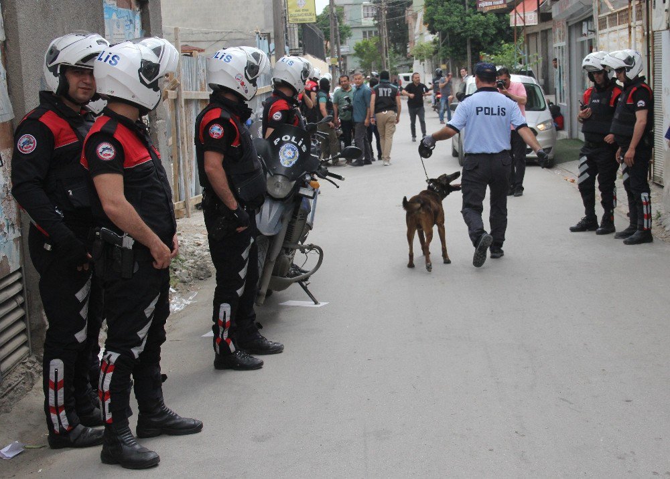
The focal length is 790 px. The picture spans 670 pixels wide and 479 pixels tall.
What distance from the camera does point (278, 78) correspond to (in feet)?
22.8

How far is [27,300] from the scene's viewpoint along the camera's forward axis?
5336mm

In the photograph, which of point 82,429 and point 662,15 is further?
point 662,15

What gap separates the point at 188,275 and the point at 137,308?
3.99 m

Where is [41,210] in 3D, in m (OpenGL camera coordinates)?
(-1.49, 0.15, -4.02)

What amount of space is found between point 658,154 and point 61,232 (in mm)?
10114

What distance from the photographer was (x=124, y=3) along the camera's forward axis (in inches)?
310

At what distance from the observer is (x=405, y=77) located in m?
60.4

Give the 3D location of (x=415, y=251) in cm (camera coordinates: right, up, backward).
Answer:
(92, -13, -905)

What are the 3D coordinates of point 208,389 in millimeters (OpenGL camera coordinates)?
(-821, -969, -5121)

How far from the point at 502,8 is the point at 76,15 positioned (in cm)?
2784

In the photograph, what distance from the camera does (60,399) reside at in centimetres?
427

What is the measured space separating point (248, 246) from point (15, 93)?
1837 mm

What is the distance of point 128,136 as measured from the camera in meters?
3.92

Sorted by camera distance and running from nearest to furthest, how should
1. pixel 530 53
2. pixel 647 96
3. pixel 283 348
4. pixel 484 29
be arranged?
pixel 283 348
pixel 647 96
pixel 530 53
pixel 484 29

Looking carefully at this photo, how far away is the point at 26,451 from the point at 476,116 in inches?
218

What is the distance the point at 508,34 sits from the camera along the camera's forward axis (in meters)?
42.7

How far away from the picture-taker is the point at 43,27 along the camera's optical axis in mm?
5520

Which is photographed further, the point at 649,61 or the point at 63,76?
the point at 649,61

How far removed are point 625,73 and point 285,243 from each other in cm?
449

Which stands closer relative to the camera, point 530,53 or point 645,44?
point 645,44

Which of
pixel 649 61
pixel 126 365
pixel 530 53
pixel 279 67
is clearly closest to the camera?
pixel 126 365

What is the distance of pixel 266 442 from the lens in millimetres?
4234
